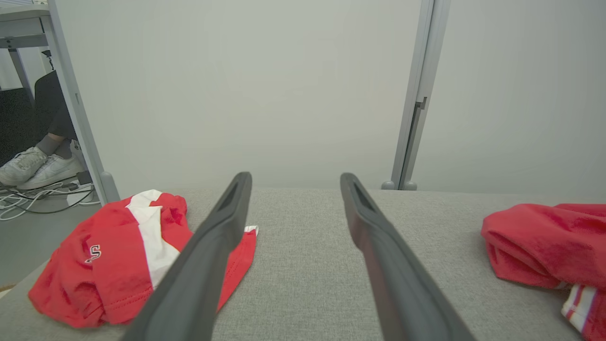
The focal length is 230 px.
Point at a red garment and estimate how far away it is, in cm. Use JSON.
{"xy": [112, 259], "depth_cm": 22.0}
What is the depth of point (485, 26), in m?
0.554
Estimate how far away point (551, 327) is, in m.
0.197
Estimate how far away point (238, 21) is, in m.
0.583
